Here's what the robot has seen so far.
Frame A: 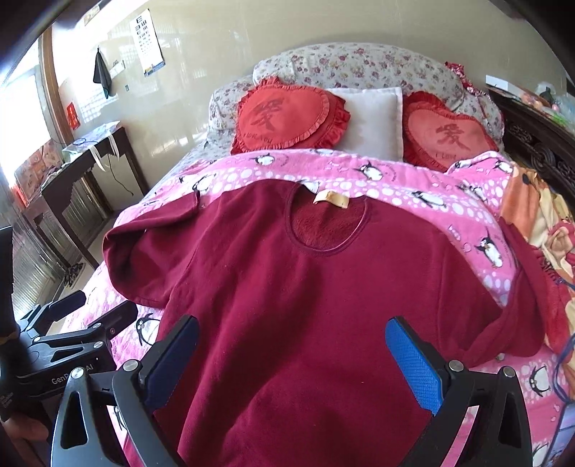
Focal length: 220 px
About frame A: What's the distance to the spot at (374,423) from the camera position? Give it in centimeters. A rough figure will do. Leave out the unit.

15

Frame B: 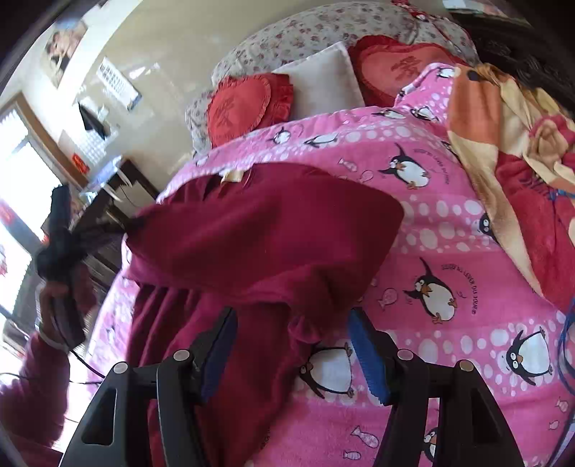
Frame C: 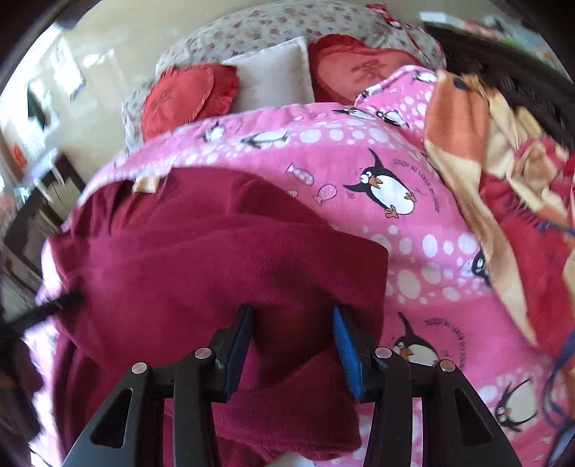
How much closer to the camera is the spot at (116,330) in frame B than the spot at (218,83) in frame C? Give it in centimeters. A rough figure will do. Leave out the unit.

8

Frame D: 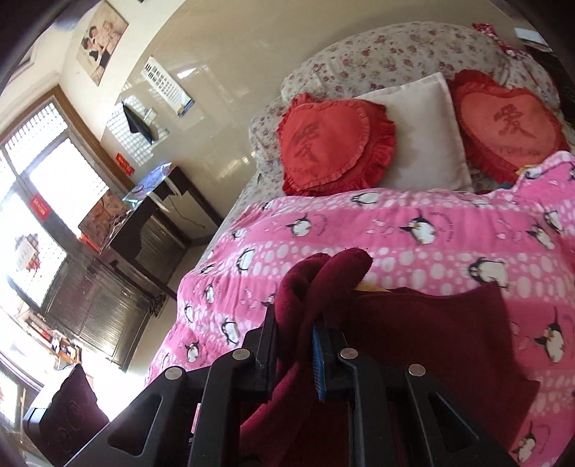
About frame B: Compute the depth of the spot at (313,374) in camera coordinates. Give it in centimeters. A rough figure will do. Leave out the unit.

17

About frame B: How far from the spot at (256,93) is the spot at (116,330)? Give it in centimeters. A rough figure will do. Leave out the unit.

75

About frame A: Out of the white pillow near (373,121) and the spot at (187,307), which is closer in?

spot at (187,307)

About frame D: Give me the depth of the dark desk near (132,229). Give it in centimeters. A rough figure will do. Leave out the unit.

124

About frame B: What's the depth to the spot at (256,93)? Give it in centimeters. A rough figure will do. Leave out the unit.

55

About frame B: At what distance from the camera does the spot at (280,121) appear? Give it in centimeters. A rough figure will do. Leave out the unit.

58

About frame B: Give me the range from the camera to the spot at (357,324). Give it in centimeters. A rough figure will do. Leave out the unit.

10

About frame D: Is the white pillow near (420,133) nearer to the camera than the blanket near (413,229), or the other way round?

blanket

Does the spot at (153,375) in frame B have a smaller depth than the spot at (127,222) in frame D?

yes

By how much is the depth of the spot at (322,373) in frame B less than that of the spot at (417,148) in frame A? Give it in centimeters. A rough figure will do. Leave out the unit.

45

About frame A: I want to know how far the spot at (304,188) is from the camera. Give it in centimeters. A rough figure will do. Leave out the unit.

31

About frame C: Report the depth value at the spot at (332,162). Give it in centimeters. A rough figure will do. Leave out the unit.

17

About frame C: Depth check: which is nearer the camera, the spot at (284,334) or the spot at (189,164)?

spot at (284,334)

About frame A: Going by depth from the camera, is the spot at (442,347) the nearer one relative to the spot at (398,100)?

yes

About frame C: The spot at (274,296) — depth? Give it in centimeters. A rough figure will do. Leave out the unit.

11

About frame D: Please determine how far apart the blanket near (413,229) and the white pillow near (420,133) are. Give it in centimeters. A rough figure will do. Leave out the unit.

37

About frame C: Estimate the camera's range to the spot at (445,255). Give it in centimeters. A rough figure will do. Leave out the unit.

13

